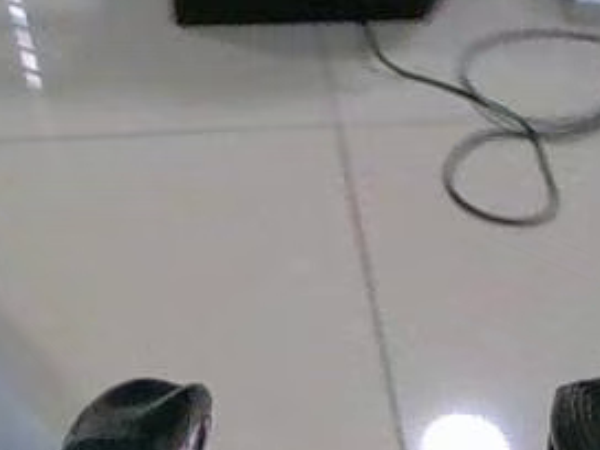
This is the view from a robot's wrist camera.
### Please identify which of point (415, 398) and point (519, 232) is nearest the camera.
point (415, 398)

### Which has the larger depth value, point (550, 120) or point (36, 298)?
point (550, 120)

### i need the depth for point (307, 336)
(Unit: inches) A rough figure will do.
approx. 39 in

